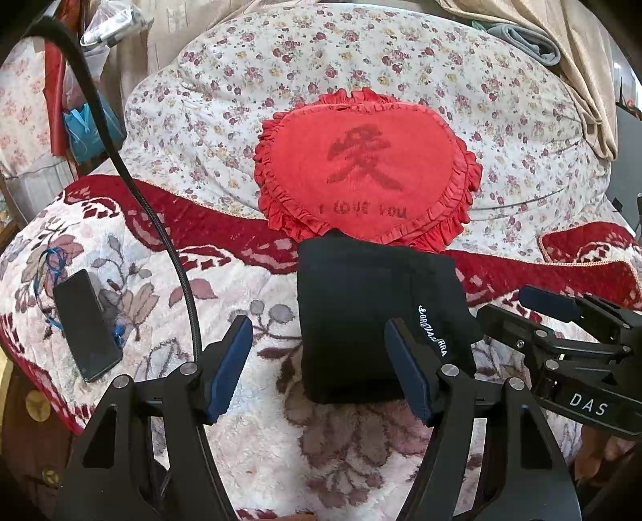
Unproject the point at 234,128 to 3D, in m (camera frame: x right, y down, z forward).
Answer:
(-0.195, -0.313, 0.494)

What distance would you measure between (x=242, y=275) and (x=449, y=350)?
0.858 feet

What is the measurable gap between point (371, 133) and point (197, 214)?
349mm

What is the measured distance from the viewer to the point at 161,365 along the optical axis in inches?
8.52

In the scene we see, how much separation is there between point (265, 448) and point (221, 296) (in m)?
0.189

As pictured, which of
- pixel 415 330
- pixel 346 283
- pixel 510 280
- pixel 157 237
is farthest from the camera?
pixel 157 237

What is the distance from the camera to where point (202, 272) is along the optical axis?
0.333 metres

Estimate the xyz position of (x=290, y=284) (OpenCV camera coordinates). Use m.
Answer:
(-0.035, 0.027, 0.307)

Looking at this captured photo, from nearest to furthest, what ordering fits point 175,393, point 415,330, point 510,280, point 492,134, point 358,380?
point 175,393 < point 358,380 < point 415,330 < point 510,280 < point 492,134

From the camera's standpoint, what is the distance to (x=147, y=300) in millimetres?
288

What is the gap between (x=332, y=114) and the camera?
0.393 meters

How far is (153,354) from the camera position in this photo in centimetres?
22.6

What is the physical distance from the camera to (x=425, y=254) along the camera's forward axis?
286 millimetres

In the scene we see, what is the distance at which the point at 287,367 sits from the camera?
0.228m

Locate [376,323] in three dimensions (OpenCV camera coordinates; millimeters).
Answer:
(53, 55, 215)

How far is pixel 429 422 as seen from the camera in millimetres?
61

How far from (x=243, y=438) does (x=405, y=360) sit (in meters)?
0.183

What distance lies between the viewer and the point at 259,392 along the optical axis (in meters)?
0.209

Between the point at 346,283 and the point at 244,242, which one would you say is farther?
the point at 244,242

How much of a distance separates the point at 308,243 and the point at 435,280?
0.159 meters

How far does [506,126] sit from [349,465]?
74.1 cm

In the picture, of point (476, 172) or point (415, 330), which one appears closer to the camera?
point (415, 330)

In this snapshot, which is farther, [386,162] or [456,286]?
[386,162]
